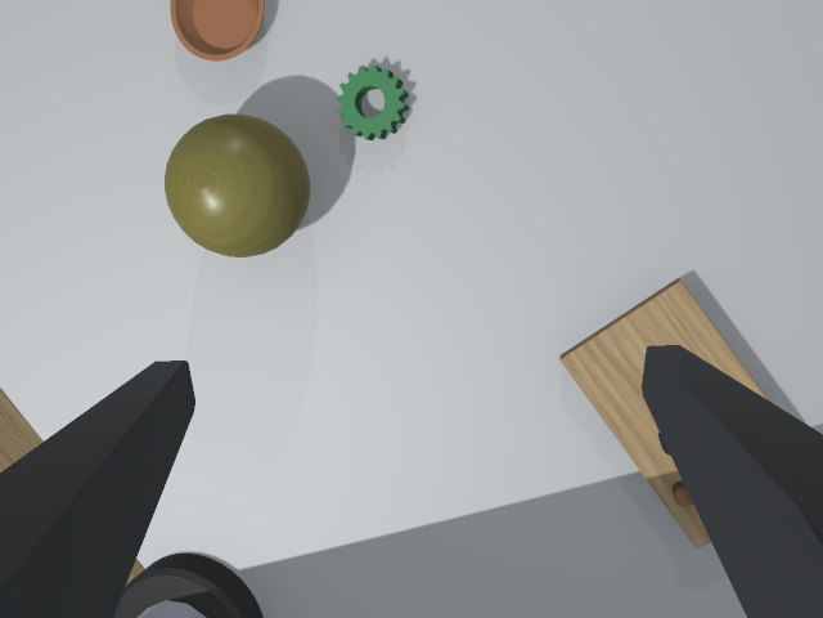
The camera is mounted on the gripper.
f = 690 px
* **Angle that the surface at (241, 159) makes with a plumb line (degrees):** 54
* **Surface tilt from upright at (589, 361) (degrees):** 90
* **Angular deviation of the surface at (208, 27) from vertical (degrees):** 90
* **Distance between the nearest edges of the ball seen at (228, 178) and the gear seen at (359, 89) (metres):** 0.025
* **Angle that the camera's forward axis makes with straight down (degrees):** 16
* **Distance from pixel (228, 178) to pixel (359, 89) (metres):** 0.082
